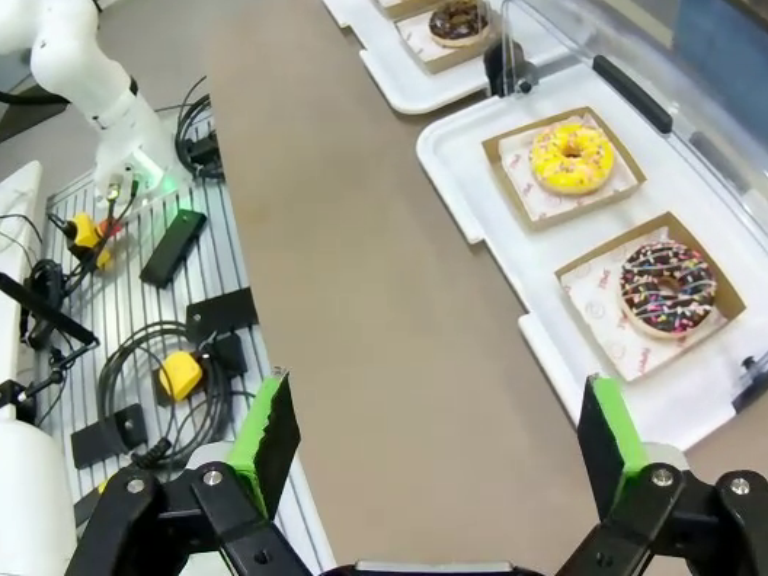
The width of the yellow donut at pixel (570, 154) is 92 mm.
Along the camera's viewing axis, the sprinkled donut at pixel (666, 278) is 439 mm out.
